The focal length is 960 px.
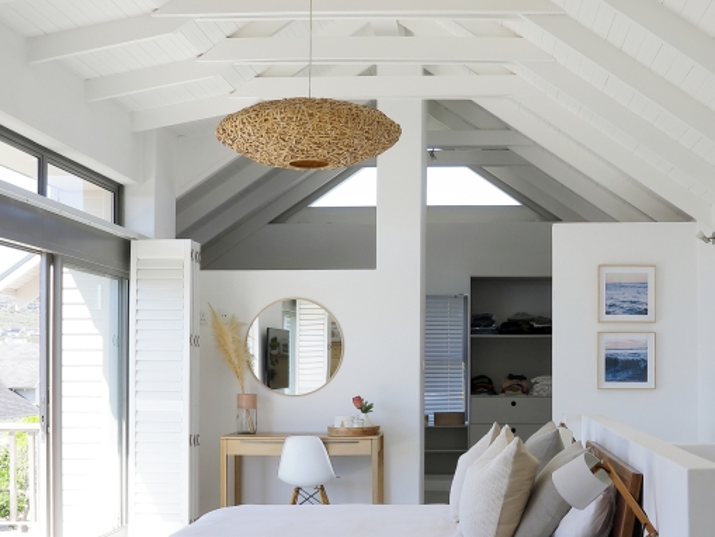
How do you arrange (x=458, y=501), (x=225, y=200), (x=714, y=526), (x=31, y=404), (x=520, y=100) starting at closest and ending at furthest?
(x=714, y=526)
(x=458, y=501)
(x=31, y=404)
(x=520, y=100)
(x=225, y=200)

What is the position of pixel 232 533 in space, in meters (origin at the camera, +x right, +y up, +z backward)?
(-0.54, -1.16, -4.19)

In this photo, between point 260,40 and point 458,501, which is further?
point 260,40

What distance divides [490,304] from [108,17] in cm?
534

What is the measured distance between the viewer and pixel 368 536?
4058 millimetres

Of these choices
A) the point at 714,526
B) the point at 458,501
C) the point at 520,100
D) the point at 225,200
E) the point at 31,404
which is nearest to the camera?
the point at 714,526

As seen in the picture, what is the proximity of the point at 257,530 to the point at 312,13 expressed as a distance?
2.52 metres

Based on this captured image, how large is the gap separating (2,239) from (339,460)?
3065 millimetres

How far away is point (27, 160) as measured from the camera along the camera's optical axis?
5747 millimetres

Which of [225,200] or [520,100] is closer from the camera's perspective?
[520,100]

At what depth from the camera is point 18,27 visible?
526 centimetres

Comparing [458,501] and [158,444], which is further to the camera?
[158,444]

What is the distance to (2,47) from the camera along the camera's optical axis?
514 cm

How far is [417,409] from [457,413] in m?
1.82

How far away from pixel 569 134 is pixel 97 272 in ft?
11.2

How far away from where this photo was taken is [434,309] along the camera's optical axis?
9.19m

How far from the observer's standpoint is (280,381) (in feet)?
24.1

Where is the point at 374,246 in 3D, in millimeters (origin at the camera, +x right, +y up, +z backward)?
(179, 206, -9616)

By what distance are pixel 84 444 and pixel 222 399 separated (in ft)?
4.14

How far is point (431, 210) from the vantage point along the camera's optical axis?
9651mm

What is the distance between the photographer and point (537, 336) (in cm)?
913

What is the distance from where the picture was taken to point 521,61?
19.1 feet

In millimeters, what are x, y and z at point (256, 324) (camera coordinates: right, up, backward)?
(-758, -432, -7424)
